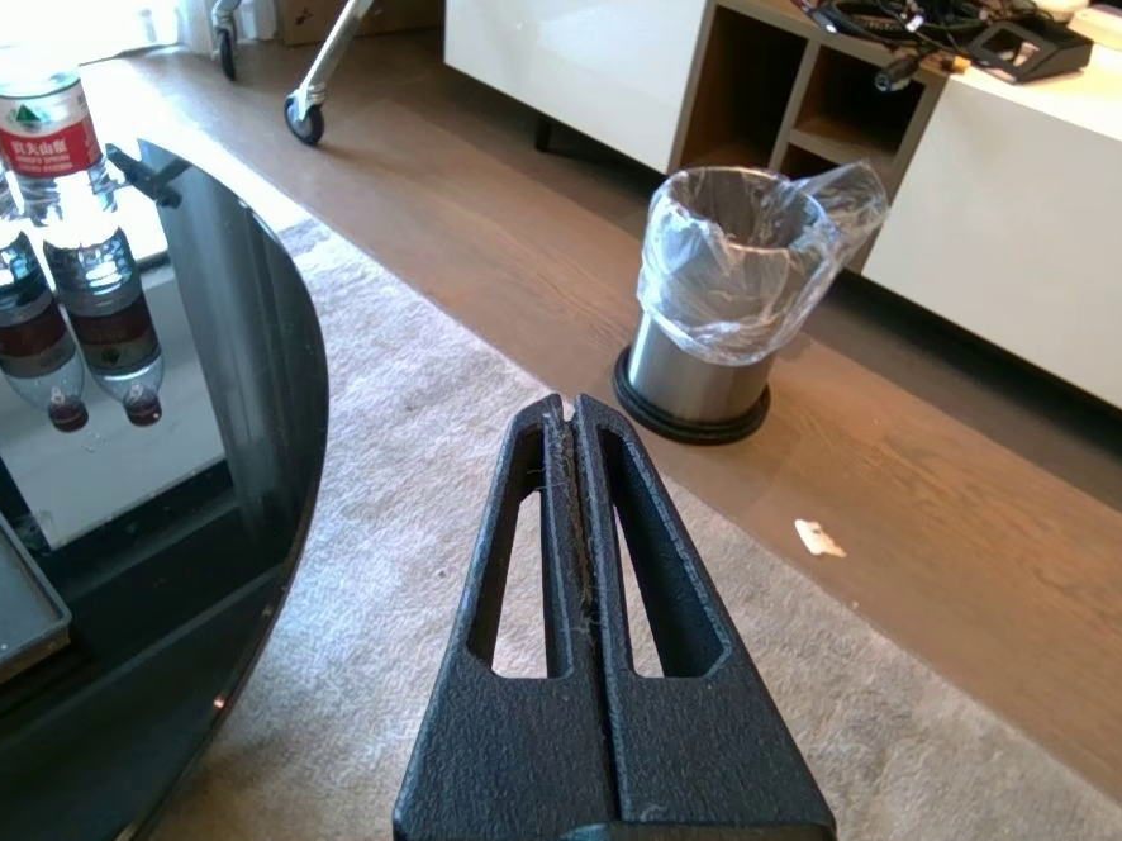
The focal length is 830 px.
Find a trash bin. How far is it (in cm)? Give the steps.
Pixel: (713, 333)
Opposite edges: (647, 229), (802, 322)
Size in pixels = √((802 − 647)² + (322 − 229)²) = 181 px
Physical size ≈ 21.6 cm
Depth = focal length × physical size ÷ size in pixels = 830 × 21.6 ÷ 181 = 99.0 cm
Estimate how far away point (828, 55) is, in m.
1.152
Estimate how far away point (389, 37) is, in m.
2.036
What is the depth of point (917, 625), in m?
0.957
